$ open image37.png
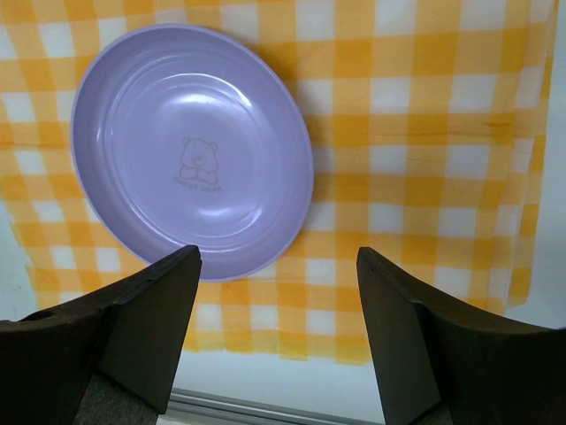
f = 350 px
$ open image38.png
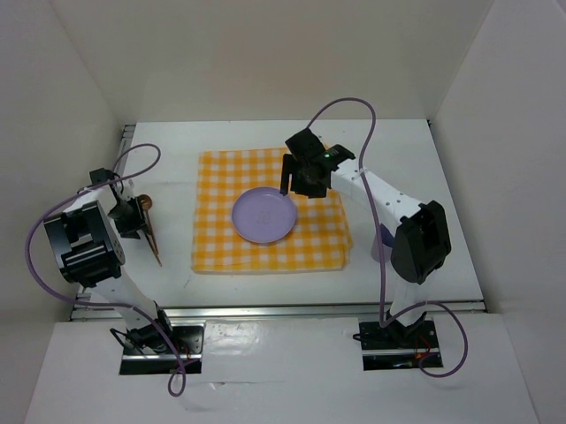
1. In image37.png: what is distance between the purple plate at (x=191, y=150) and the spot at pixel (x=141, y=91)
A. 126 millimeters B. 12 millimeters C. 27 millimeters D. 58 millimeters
D
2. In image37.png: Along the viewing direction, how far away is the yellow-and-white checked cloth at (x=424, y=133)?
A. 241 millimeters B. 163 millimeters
A
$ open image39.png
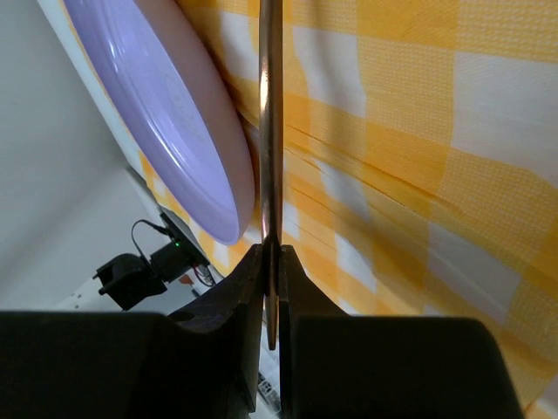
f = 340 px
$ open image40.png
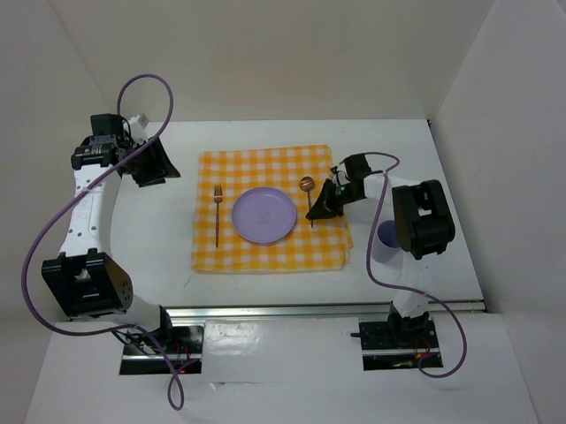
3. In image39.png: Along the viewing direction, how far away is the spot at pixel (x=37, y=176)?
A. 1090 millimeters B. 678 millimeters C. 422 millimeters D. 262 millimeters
B
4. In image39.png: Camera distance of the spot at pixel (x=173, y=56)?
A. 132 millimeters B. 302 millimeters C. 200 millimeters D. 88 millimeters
A
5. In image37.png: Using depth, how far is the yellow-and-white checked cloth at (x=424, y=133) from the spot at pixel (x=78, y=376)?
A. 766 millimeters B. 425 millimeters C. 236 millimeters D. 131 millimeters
C
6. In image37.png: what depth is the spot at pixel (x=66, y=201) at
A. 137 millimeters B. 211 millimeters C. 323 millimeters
C
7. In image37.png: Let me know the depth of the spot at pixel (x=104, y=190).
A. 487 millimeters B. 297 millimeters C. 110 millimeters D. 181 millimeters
B
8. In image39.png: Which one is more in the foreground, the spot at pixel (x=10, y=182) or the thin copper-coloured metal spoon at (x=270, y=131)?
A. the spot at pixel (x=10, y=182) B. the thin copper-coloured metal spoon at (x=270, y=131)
B
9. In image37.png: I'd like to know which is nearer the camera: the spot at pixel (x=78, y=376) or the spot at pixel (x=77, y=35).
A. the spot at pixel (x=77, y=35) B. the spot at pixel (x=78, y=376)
B
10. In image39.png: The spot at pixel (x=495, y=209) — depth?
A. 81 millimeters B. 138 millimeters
A
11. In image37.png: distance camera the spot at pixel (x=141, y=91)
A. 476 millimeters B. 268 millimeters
B
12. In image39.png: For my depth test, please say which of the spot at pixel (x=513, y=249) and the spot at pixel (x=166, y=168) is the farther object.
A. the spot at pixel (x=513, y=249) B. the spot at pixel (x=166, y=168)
B
